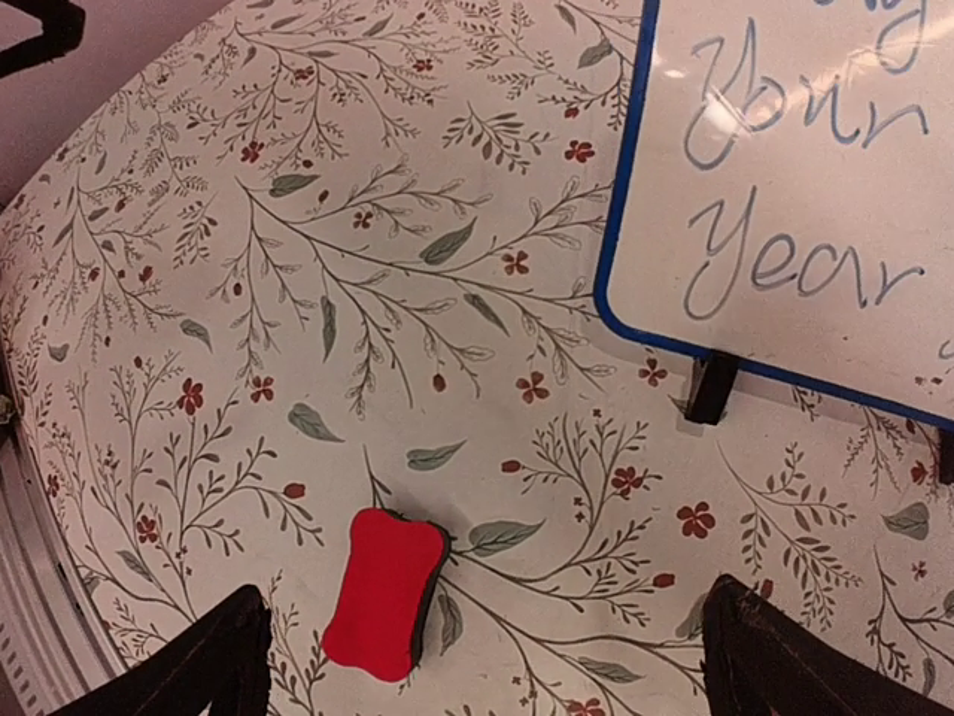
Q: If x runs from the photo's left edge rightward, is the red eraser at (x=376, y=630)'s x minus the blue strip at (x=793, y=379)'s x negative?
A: yes
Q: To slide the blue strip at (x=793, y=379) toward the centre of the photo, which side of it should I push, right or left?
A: right
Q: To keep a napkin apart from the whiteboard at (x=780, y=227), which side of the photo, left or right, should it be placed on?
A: left
